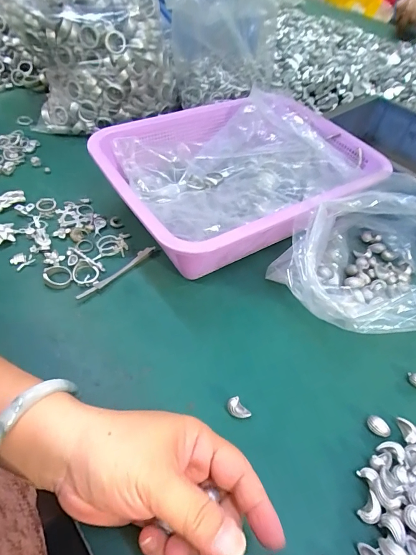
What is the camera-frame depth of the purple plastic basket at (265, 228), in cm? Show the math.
Edges: (157, 244), (370, 146)
True size across the view ≈ 28.1 cm
Size in pixels = sqrt((370 - 157)^2 + (244 - 146)^2) = 234 px
Focal length ≈ 360 px
Depth = focal length * true size / size in pixels = 360 * 28.1 / 234 = 43.2 cm
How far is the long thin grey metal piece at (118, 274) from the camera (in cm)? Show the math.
Edges: (78, 300), (154, 246)
True size across the view ≈ 9.9 cm
Size in pixels = sqrt((154 - 78)^2 + (300 - 246)^2) = 93 px
Depth = focal length * true size / size in pixels = 360 * 9.9 / 93 = 38.3 cm
